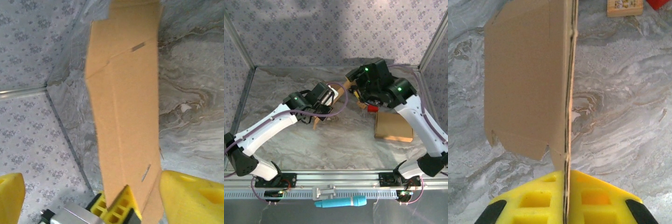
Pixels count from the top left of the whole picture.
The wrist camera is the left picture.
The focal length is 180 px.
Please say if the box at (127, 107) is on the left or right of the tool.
right
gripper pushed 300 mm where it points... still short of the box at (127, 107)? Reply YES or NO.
NO
